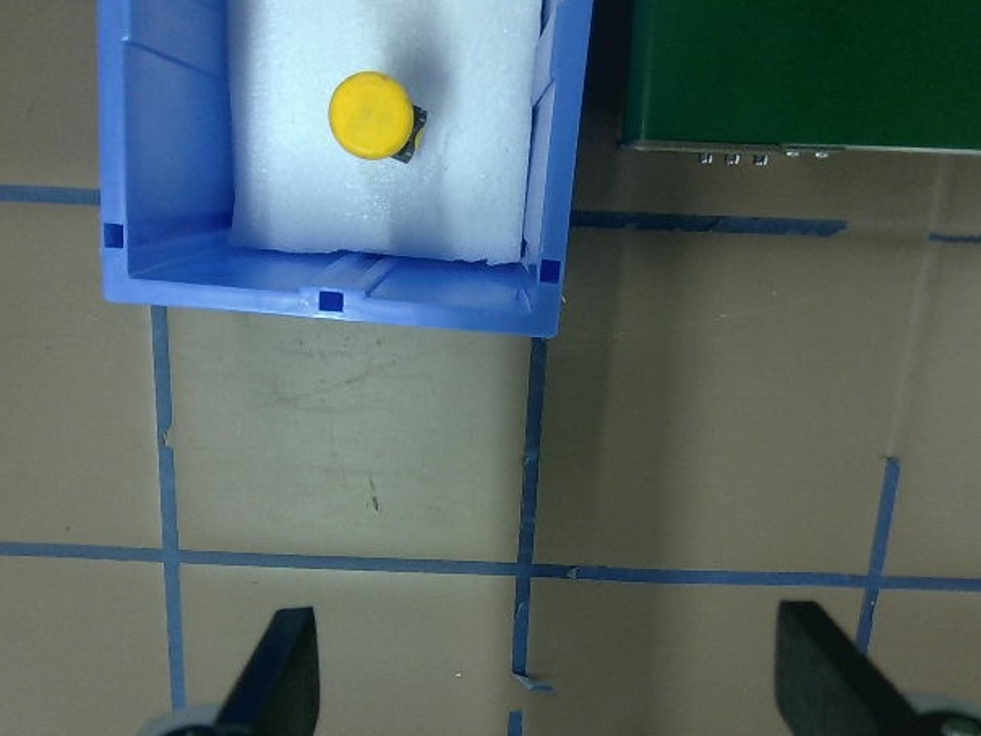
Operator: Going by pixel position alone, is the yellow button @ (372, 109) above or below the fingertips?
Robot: Above
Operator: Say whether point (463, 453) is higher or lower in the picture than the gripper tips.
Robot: Higher
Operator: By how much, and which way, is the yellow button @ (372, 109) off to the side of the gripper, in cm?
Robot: Left by 6.4 centimetres
